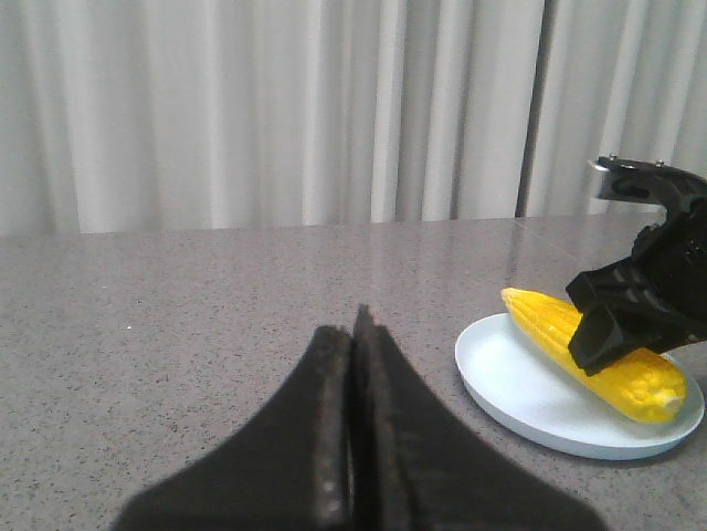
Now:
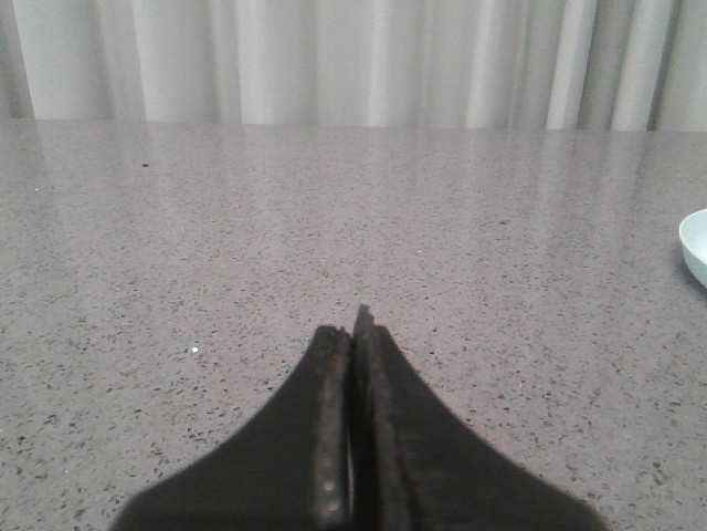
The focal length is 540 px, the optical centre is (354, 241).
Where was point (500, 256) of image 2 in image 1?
hidden
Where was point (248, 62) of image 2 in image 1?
[85, 176]
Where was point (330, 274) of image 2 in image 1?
[179, 427]
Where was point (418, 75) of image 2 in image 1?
[255, 181]
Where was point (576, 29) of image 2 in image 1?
[385, 143]
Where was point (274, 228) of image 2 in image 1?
[123, 376]
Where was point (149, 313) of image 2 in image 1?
[7, 502]
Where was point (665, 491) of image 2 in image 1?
out of view
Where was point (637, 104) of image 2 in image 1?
[440, 200]
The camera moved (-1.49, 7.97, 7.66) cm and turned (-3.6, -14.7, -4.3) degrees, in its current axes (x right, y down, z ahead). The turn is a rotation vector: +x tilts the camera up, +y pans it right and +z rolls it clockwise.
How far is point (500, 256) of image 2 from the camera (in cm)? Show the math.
In image 1: hidden, so can't triangulate
Estimated depth ≈ 36.2 cm
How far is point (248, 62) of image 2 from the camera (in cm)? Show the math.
In image 1: (85, 176)
Lens distortion: small
With the camera's turn undone = (85, 176) rotated by (3.6, 14.7, 4.3) degrees = (246, 135)
Parallax in y = 135 − 62 = 73 px
Pixels from centre = 135 − 241 = -106 px
Depth = (focal length × move down − pixels from centre × move ahead) ÷ parallax = (540 × 7.97 − (-106) × 7.66) ÷ 73 = (4303.8 − (-811.96)) ÷ 73 = 5115.76 ÷ 73 = 70.1 cm
